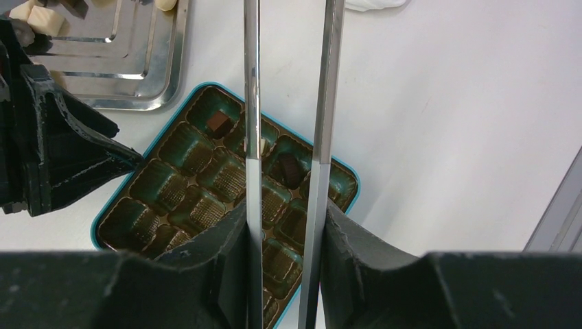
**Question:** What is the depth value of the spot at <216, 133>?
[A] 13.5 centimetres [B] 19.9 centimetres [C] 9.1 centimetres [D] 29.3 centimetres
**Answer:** D

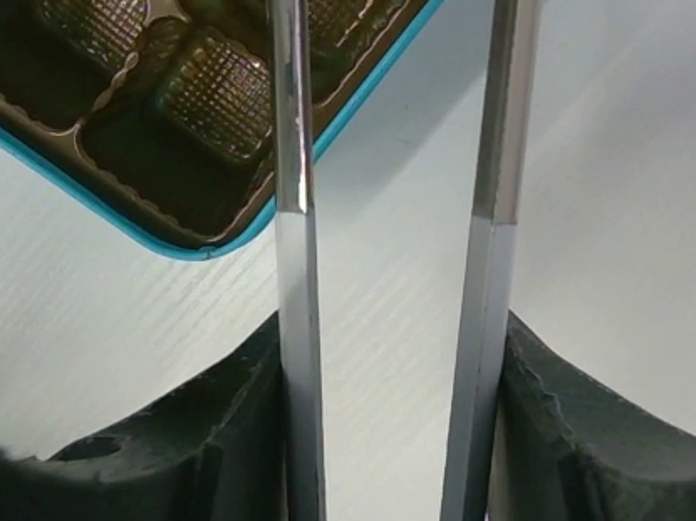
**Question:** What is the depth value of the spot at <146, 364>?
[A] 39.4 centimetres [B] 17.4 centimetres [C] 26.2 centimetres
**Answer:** C

